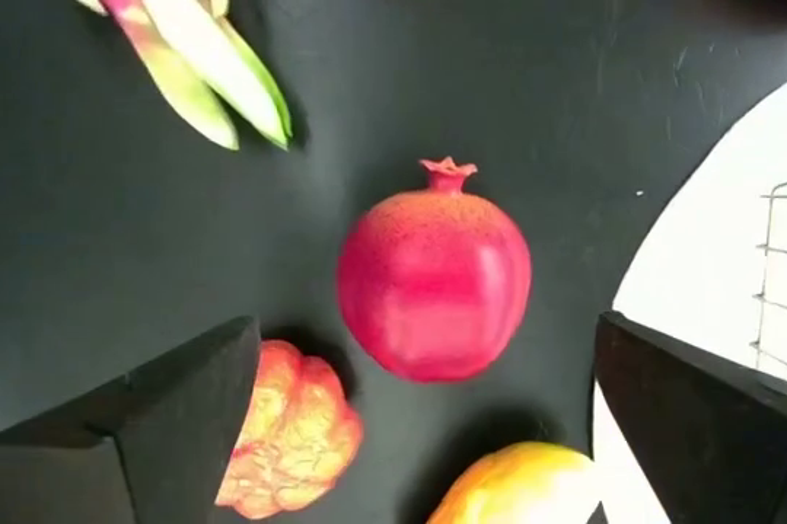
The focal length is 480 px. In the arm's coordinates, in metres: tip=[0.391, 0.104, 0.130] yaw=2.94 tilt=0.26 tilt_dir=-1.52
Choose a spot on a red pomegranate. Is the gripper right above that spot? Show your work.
Red pomegranate: at (435, 280)
Spot straight below the gripper: (431, 291)
Error right in the picture: about 0.001 m
Error up in the picture: about 0.004 m
Picture right, in the arm's axes = (cos(yaw), sin(yaw)) = (cos(2.94), sin(2.94)) = (-0.980, 0.200)
Picture up, in the arm's axes = (-sin(yaw), cos(yaw)) = (-0.200, -0.980)
Move = error right * picture right + error up * picture up = 0.001 * (-0.980, 0.200) + 0.004 * (-0.200, -0.980) = (-0.002, -0.004) m
Target = tip + move = (0.391, 0.104) + (-0.002, -0.004) = (0.389, 0.100) m
Distance to move = sqrt((-0.002)^2 + (-0.004)^2) = 0.004 m
Lined up (within 0.02 m)? 0.004 < 0.02, so yes
